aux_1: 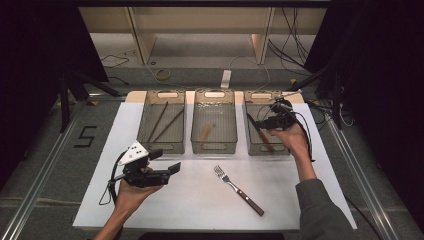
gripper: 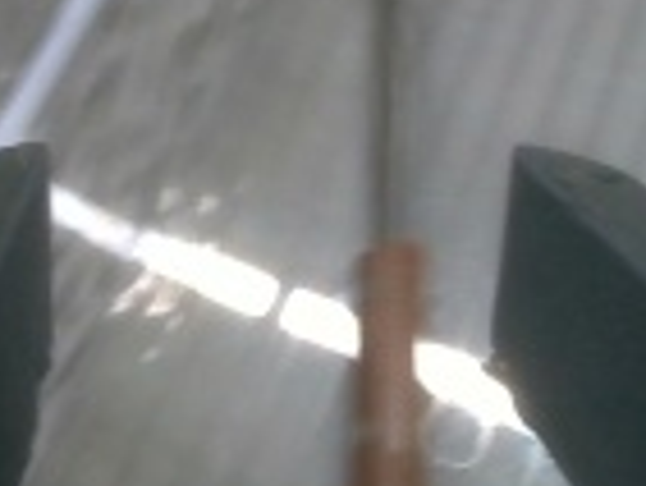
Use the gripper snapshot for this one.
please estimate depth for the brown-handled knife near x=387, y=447 approximately 20 cm
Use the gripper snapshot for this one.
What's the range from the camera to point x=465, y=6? approximately 23 cm
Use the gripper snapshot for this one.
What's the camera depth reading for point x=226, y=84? approximately 22 cm
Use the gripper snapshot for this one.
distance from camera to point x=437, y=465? approximately 20 cm
